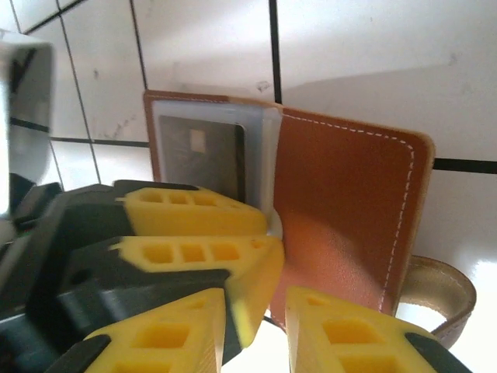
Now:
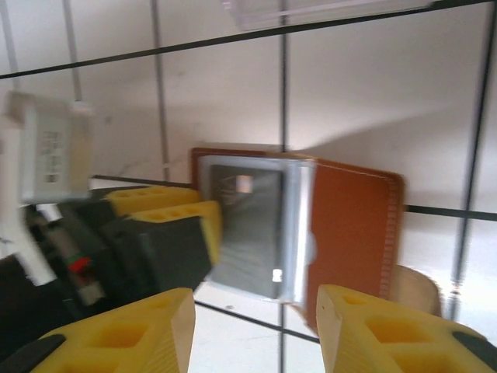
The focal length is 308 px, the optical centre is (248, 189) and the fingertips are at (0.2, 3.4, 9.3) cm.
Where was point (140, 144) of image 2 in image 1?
[126, 99]
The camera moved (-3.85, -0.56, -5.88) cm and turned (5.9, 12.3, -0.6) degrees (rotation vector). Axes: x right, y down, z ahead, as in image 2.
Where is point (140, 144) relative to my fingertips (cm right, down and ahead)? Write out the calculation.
Same point in image 1: (126, 99)
Lens distortion: small
Corrected for the turn = (126, 99) rotated by (-5.9, -12.3, 0.6) degrees = (47, 122)
Parallax in x = 47 - 140 = -93 px
Pixels from centre = 47 - 248 = -201 px
Depth = (focal length * move right - pixels from centre * move ahead) / parallax = (308 * (-3.85) - (-201) * (-5.88)) / (-93) = (-1185.8 - 1181.88) / (-93) = -2367.68 / (-93) = 25.5 cm
Right of the camera = (x - centre x) * depth / focal length = (140 - 248) * 25.5 / 308 = -8.9 cm
Down from the camera = (y - centre y) * depth / focal length = (144 - 189) * 25.5 / 308 = -3.7 cm
Offset = (right, down, depth) - fingertips = (-8.9, -3.7, 25.5) - (0.2, 3.4, 9.3) = (-9.1, -7.1, 16.2) cm
Would the fingertips close on that exact spot? no
